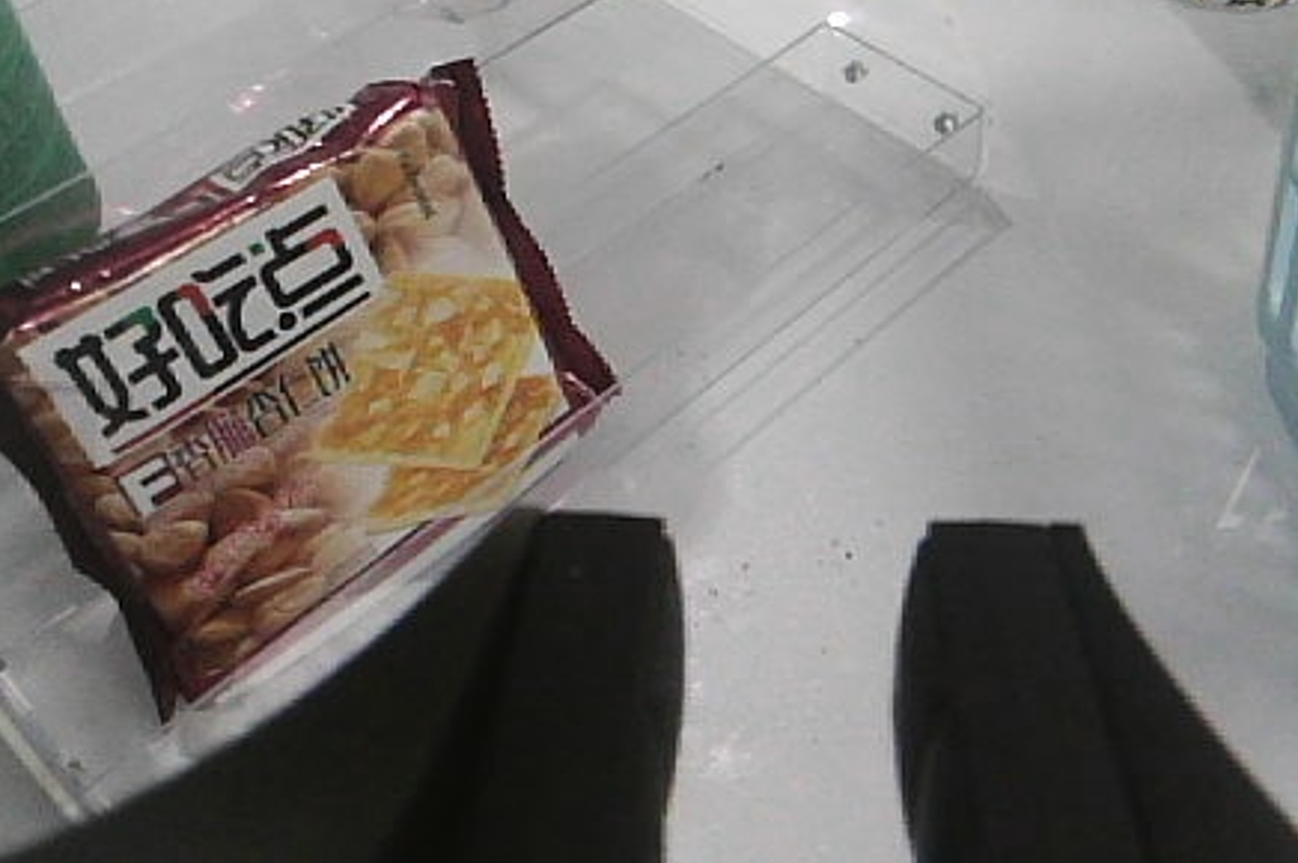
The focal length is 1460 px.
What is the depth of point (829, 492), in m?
0.443
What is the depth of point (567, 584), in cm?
10.3
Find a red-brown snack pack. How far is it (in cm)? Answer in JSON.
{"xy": [325, 358], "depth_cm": 36.9}
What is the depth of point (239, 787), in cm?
7.8
